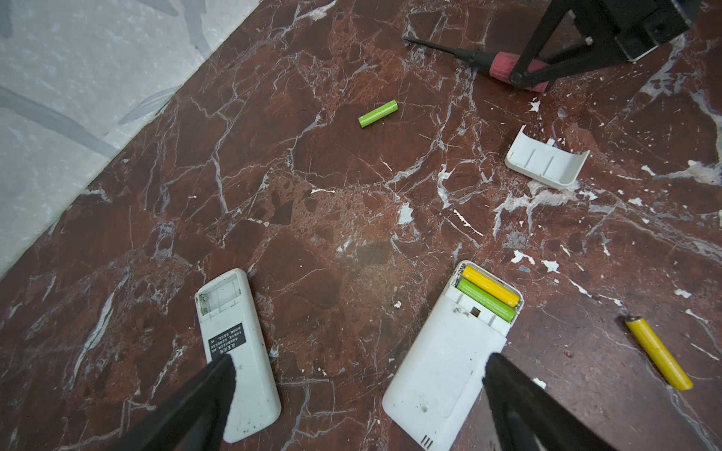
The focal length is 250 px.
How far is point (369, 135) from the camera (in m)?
0.275
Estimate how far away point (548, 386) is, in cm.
18.6
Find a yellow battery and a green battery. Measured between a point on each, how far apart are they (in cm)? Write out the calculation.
Yellow battery: at (505, 295), depth ≈ 19.6 cm
Green battery: at (382, 111), depth ≈ 26.9 cm
Offset across the image ≈ 18.5 cm
Depth offset = 26.9 - 19.6 = 7.3 cm
Distance = √(offset across the image² + depth offset²) = √(18.5² + 7.3²) = 19.9 cm
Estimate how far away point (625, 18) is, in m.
0.158
